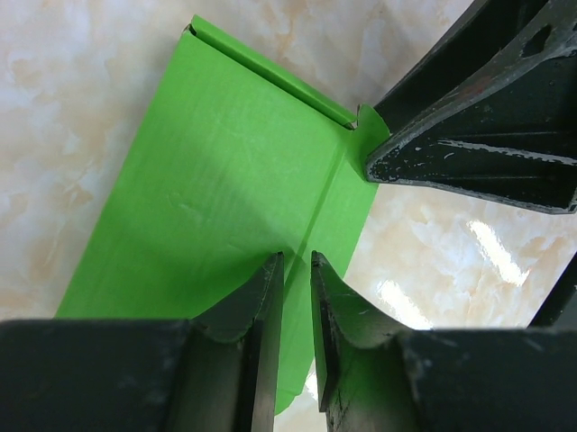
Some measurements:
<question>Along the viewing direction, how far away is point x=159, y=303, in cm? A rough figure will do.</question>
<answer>around 13cm</answer>
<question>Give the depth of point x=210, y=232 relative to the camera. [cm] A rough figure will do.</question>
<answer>around 14cm</answer>
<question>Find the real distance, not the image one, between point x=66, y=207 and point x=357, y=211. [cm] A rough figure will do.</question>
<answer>around 12cm</answer>
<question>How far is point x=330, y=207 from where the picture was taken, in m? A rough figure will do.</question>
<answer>around 0.16m</answer>
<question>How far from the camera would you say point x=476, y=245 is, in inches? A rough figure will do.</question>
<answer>around 9in</answer>
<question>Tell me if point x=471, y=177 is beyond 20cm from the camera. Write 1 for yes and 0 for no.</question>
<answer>0</answer>
